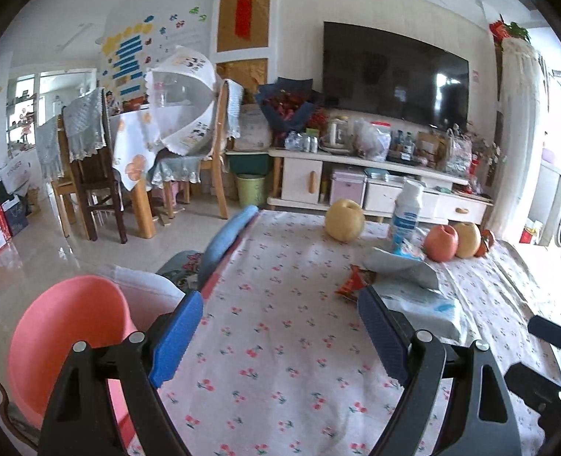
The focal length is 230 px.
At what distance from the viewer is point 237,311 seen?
272 millimetres

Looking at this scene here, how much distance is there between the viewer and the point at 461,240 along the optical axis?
1.204ft

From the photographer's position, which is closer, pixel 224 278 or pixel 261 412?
pixel 261 412

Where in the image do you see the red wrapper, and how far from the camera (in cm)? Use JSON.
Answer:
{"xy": [353, 282], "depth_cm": 29.5}

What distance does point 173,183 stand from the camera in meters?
1.586

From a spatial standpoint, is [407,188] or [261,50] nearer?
[407,188]

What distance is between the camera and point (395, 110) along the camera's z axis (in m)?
1.333

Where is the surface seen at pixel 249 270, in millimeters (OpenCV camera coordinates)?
(-48, 67, 346)

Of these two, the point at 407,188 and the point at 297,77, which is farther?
the point at 297,77

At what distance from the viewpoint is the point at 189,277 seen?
23.55 inches

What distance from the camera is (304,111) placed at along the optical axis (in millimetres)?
1296

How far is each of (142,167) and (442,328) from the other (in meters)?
1.366

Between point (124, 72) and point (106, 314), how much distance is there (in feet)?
8.158

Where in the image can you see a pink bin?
(63, 332)

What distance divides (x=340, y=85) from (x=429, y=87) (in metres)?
0.712

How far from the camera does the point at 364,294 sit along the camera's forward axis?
0.104 meters

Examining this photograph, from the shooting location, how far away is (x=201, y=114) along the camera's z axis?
117.4 centimetres

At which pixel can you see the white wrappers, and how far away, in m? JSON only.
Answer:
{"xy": [412, 288], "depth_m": 0.252}

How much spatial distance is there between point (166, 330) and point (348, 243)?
0.398 m

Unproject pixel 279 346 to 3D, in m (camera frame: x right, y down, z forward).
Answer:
(-0.002, 0.133, 0.229)
